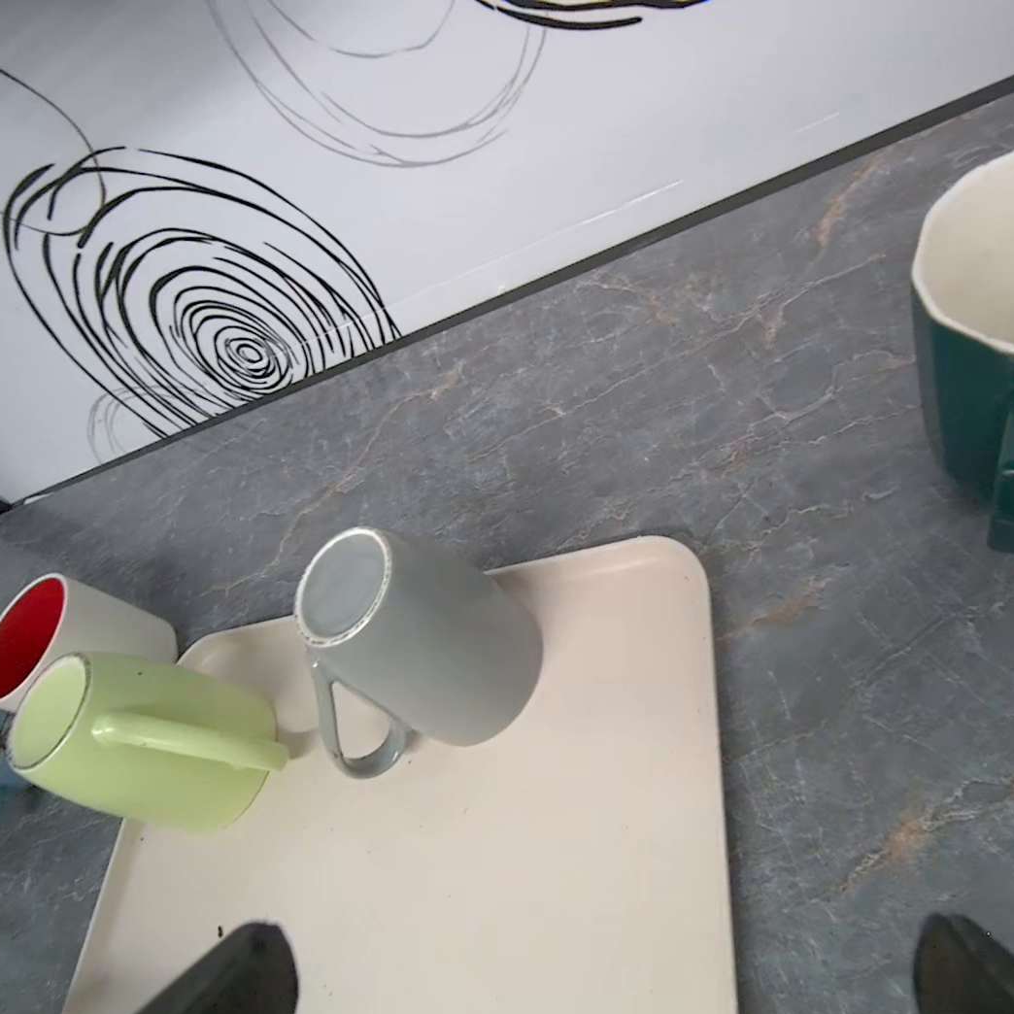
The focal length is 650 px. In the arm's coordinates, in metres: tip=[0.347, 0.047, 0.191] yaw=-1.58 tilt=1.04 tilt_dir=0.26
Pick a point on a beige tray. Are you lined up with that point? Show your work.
Beige tray: pixel (495, 895)
Going straight down, the gripper lands at: (811, 972)
Error right in the image: about -0.136 m
Error up in the image: about 0.028 m
Image right, in the arm's axes = (cos(yaw), sin(yaw)) = (cos(-1.58), sin(-1.58)) = (-0.009, -1.000)
Image up, in the arm's axes = (-sin(yaw), cos(yaw)) = (1.000, -0.009)
Move = error right * image right + error up * image up = -0.136 * (-0.009, -1.000) + 0.028 * (1.000, -0.009) = (0.029, 0.136) m
New position = tip + move = (0.347, 0.047) + (0.029, 0.136) = (0.376, 0.183) m
Distance to move = sqrt(0.029^2 + 0.136^2) = 0.139 m
Lined up (within 0.02 m)? 0.139 >= 0.02, so no
